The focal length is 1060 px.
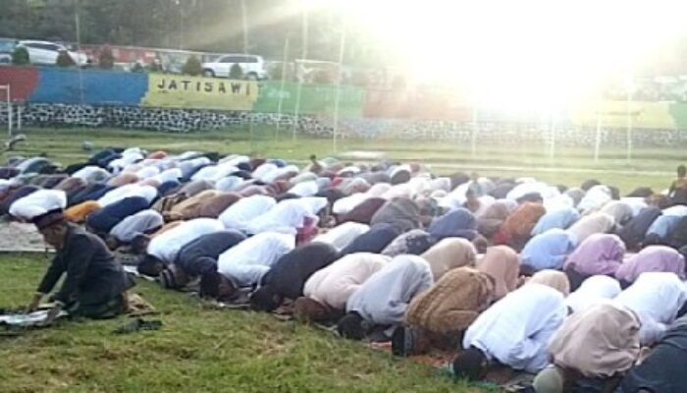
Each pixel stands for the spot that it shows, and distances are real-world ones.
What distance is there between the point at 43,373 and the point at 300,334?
186 centimetres

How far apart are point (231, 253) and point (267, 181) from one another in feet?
17.9

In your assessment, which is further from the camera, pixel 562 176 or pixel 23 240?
pixel 562 176

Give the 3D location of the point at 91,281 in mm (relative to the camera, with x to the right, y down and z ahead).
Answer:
(-1827, 616, 7668)

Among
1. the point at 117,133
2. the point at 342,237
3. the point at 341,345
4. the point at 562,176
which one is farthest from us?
the point at 117,133

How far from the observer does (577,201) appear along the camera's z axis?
40.5ft

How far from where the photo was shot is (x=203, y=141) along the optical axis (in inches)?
1047

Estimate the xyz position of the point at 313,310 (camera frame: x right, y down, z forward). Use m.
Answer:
(-0.22, 0.84, 7.79)

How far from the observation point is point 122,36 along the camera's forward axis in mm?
36781

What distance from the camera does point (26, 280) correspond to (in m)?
9.34

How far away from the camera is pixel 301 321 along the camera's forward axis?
7.77m

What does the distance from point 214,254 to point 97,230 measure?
2.48 meters

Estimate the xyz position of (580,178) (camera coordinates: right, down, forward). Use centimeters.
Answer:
(448, -34, 1995)

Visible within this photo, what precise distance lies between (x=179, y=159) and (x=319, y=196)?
4.43m

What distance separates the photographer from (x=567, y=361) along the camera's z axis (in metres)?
5.92

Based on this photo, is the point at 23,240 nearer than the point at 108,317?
No

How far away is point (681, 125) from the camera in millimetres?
28500

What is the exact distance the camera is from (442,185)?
1359 cm

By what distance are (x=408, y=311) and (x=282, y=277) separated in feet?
4.66

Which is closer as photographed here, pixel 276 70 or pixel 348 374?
pixel 348 374

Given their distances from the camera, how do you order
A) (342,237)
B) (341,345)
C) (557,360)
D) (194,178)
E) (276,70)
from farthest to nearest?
(276,70), (194,178), (342,237), (341,345), (557,360)

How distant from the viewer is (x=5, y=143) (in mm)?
22609

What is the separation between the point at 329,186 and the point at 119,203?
3057 millimetres
